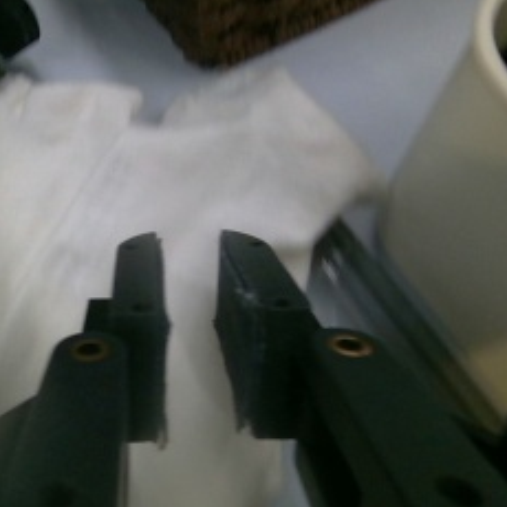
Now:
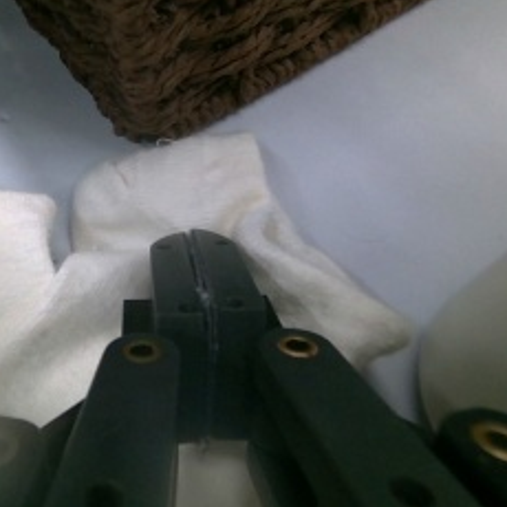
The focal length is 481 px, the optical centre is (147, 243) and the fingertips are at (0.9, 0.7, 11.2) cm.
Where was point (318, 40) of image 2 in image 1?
[334, 2]
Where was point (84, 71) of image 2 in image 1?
[166, 14]
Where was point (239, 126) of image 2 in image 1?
[272, 61]
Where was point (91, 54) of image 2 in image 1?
[174, 0]
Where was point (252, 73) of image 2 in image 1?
[285, 22]
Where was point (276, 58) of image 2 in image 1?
[303, 12]
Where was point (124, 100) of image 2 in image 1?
[196, 33]
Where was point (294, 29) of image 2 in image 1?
out of view
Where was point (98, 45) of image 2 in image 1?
out of view
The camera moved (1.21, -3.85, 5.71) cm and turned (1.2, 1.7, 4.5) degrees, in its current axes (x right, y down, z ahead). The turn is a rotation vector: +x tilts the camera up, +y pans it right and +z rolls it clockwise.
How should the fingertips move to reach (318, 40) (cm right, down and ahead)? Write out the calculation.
Match in image 1: (334, 2)
Lens distortion: small
Corrected for the turn = (334, 2) rotated by (-1.2, -1.7, -4.5) degrees = (297, 4)
Shift in y = 4 - 40 = -36 px
Pixels from centre = 4 - 243 = -239 px
Depth = (focal length * move down - pixels from centre * move ahead) / shift = (481 * (-3.85) - (-239) * 5.71) / (-36) = (-1851.85 - (-1364.69)) / (-36) = -487.16 / (-36) = 13.5 cm
Right of the camera = (x - centre x) * depth / focal length = (318 - 147) * 13.5 / 481 = 4.8 cm
Down from the camera = (y - centre y) * depth / focal length = (40 - 243) * 13.5 / 481 = -5.7 cm
Offset = (right, down, depth) - fingertips = (4.8, -5.7, 13.5) - (0.9, 0.7, 11.2) = (3.9, -6.4, 2.3) cm
Is that point where the fingertips would close? no
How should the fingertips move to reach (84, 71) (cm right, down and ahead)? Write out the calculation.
Match in image 1: (166, 14)
Lens distortion: small
Corrected for the turn = (166, 14) rotated by (-1.2, -1.7, -4.5) degrees = (134, 26)
Shift in x = 134 - 84 = 50 px
Pixels from centre = 134 - 147 = -13 px
Depth = (focal length * move right - pixels from centre * move ahead) / shift = (481 * 1.21 - (-13) * 5.71) / 50 = (582.01 - (-74.23)) / 50 = 656.24 / 50 = 13.1 cm
Right of the camera = (x - centre x) * depth / focal length = (84 - 147) * 13.1 / 481 = -1.7 cm
Down from the camera = (y - centre y) * depth / focal length = (71 - 243) * 13.1 / 481 = -4.7 cm
Offset = (right, down, depth) - fingertips = (-1.7, -4.7, 13.1) - (0.9, 0.7, 11.2) = (-2.6, -5.4, 1.9) cm
Is that point where the fingertips would close? no
